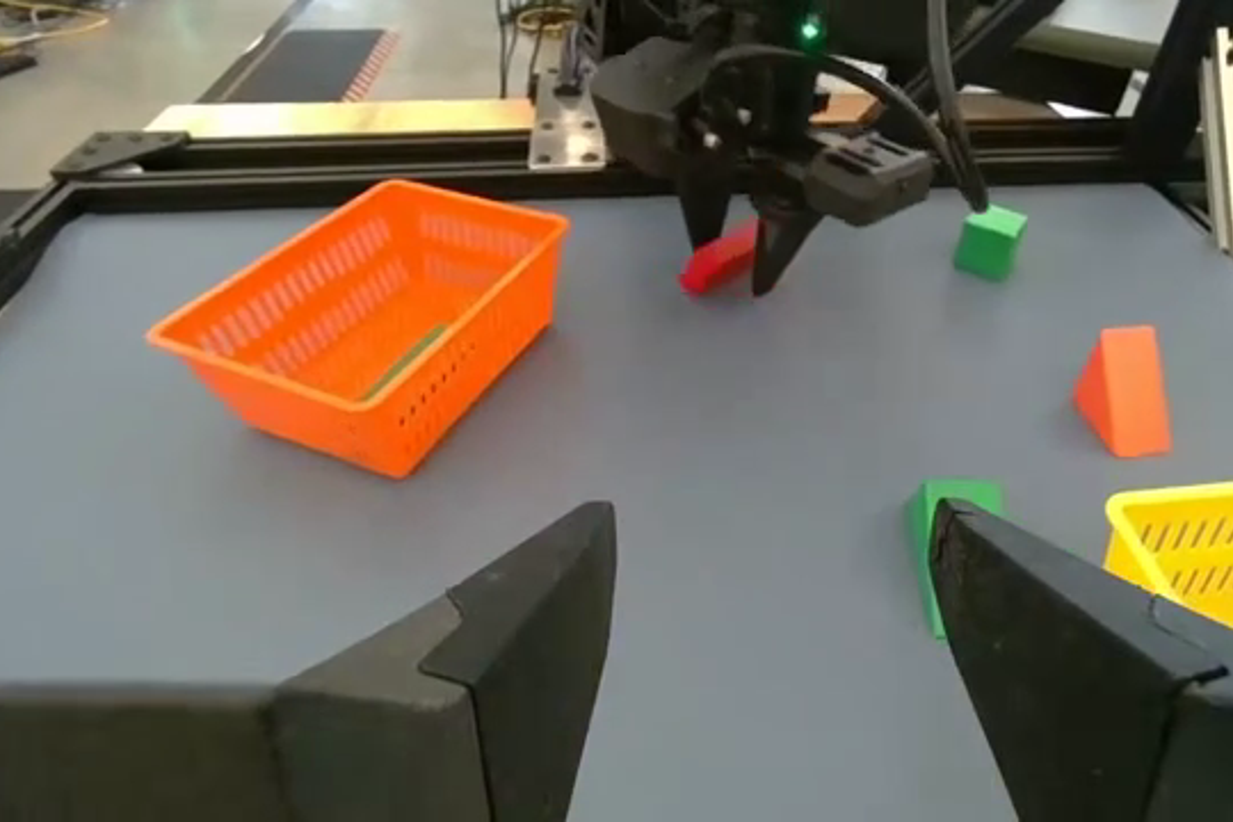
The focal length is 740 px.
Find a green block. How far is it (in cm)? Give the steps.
Location: (989, 240)
Edge pixels: (978, 275), (1000, 208)
Span in pixels = sqrt((1000 - 978)^2 + (275 - 208)^2) = 71 px
Real span ≈ 4.0 cm
Distance = focal length * real span / span in pixels = 740 * 4.0 / 71 = 41.7 cm
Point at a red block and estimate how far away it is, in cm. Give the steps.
Location: (1122, 380)
Edge pixels: (1112, 328), (1128, 455)
Span in pixels = sqrt((1128 - 1112)^2 + (455 - 328)^2) = 128 px
Real span ≈ 5.8 cm
Distance = focal length * real span / span in pixels = 740 * 5.8 / 128 = 33.5 cm
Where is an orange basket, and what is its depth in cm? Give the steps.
Location: (366, 329)
Edge pixels: (255, 428), (470, 197)
Span in pixels = sqrt((470 - 255)^2 + (428 - 197)^2) = 316 px
Real span ≈ 15.0 cm
Distance = focal length * real span / span in pixels = 740 * 15.0 / 316 = 35.1 cm
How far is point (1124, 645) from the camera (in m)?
0.064
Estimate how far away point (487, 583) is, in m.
0.078
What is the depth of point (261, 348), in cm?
33.4
